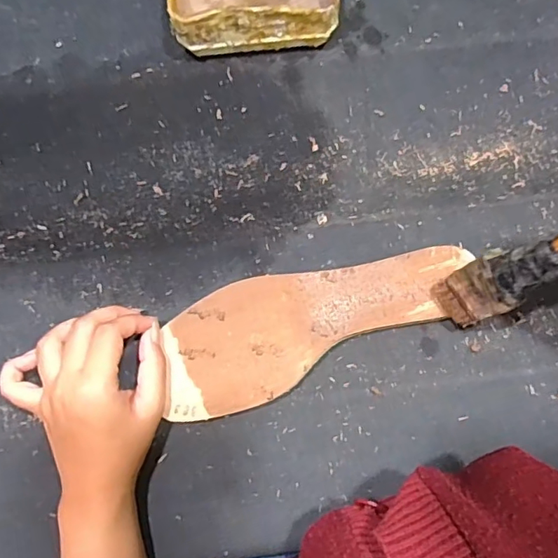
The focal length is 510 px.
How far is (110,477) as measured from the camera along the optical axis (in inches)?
12.40

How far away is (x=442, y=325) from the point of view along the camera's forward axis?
36.5 centimetres

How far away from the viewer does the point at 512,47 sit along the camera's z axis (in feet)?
1.387

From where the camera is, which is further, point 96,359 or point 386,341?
point 386,341

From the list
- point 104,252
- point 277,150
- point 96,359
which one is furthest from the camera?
point 277,150

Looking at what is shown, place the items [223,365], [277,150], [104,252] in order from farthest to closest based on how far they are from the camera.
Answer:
[277,150], [104,252], [223,365]

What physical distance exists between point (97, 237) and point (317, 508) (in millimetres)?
264

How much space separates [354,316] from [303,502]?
13.2 centimetres

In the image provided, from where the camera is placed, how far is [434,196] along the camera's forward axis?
16.03 inches

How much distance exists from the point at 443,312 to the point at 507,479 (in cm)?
13.3

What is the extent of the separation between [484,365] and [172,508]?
0.240m

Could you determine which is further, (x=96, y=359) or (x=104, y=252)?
(x=104, y=252)

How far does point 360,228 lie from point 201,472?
0.692 feet

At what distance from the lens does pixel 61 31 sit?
43.7 cm

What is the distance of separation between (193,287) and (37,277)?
0.380 feet

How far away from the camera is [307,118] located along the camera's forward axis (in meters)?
0.434

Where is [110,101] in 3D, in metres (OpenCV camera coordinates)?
(-0.136, -0.143, 0.431)

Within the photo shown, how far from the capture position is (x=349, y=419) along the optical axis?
1.152 ft

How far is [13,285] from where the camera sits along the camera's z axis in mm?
391

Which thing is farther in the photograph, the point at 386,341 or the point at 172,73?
the point at 172,73

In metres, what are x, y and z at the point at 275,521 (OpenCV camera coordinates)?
(-0.002, 0.165, 0.337)

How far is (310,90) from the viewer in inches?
16.93

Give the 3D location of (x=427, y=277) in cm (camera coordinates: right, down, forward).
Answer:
(10.7, -0.1, 36.2)
